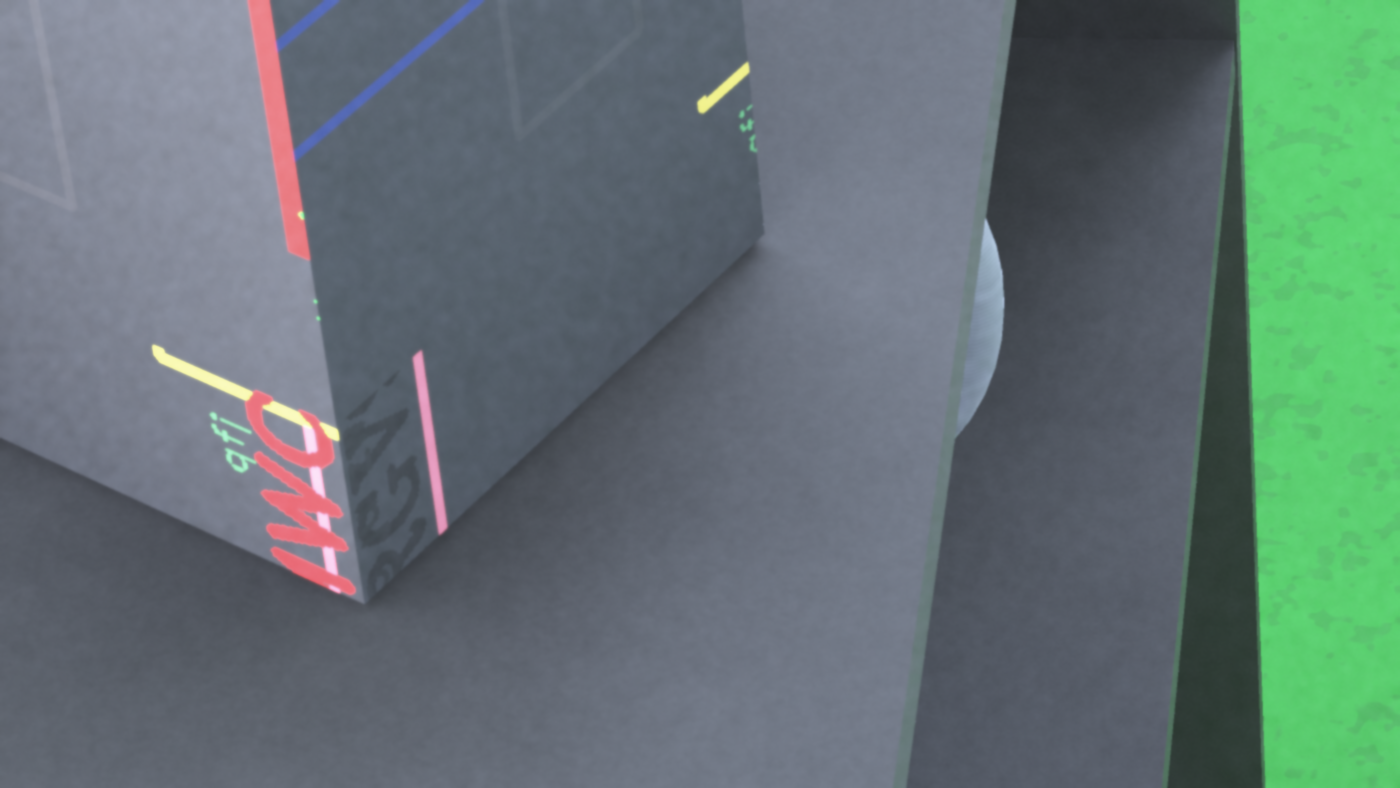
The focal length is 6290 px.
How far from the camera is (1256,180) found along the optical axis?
4.461 ft

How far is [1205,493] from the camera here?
1075 mm

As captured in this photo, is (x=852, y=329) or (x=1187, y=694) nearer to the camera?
(x=852, y=329)

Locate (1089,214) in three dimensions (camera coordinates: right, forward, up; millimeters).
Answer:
(61, 980, 28)

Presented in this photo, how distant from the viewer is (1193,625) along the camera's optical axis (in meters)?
1.096

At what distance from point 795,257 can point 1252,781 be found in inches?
20.38

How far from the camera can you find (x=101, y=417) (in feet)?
1.936

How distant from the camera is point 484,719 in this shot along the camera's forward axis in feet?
1.867

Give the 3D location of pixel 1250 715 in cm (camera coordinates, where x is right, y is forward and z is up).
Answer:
(9.7, 110.8, -5.7)

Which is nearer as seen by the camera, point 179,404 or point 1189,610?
point 179,404

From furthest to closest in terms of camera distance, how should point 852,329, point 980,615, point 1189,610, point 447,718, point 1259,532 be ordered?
1. point 1259,532
2. point 1189,610
3. point 980,615
4. point 852,329
5. point 447,718

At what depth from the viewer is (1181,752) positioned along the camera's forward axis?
3.662 ft

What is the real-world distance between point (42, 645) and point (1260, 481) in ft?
2.381

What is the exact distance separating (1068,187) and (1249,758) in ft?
0.546

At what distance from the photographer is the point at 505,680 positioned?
57.3 centimetres

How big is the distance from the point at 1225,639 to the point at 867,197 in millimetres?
485

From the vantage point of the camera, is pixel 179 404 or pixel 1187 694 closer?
pixel 179 404

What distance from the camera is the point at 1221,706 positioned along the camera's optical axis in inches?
43.60

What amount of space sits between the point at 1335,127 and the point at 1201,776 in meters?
0.286

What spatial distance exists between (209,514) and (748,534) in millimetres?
50

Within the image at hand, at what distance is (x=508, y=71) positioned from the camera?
1.869 feet

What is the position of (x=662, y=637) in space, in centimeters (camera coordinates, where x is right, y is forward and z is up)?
(-0.3, 57.5, -2.2)

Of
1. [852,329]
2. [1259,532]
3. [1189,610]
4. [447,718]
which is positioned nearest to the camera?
[447,718]
